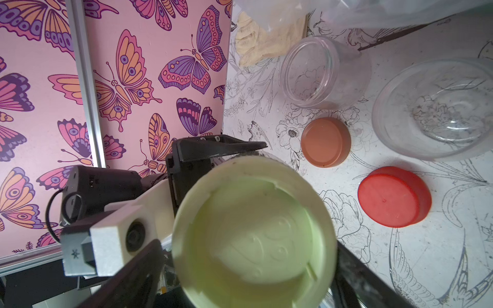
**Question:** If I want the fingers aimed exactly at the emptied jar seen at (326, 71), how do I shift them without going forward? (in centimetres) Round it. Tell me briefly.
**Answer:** 9cm to the right and 8cm up, roughly.

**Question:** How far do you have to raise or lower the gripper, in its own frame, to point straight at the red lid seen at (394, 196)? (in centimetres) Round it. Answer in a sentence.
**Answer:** Move 5cm down.

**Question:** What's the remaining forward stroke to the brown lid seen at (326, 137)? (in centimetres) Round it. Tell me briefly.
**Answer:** Estimated 21cm.

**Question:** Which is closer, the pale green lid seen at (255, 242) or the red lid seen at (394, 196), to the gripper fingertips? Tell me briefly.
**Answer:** The pale green lid.

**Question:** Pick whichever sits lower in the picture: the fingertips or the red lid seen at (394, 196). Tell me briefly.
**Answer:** In the picture, the fingertips appear lower than the red lid seen at (394, 196).

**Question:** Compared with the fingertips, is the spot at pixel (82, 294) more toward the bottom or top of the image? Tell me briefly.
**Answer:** The spot at pixel (82, 294) is closer to the bottom edge than the fingertips.

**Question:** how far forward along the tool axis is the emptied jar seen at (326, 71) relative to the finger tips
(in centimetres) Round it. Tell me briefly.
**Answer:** 15cm in the pointing direction.

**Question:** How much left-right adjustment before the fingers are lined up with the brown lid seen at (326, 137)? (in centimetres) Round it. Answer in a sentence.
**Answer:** It comes to 14cm to the right.

